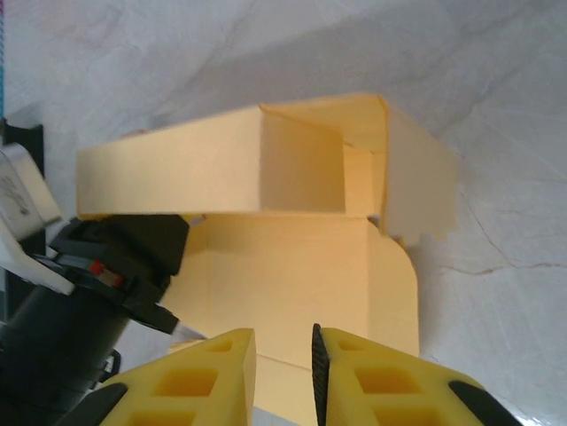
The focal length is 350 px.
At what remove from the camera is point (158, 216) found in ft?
0.732

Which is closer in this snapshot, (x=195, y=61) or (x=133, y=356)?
(x=195, y=61)

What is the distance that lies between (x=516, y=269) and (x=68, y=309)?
232mm

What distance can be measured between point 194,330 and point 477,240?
0.227 meters

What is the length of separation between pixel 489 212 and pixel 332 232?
87 mm

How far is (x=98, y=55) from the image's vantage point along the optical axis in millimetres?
382

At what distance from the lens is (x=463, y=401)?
0.056 metres

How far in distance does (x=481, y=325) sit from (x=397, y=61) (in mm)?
152

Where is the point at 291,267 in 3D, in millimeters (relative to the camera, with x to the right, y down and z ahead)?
(9, 36, 238)

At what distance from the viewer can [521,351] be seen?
16.9 centimetres

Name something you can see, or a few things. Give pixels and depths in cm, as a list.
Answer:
- box (204, 174): 14.1 cm
- flat panel (283, 274): 24.2 cm

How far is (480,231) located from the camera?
17.8 centimetres

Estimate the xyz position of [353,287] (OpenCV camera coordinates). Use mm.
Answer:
(46, 45, 213)

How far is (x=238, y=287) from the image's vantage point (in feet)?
0.875

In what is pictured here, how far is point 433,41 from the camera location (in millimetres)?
190

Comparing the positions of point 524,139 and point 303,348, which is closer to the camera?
point 524,139

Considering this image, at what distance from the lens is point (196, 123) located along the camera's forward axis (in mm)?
144
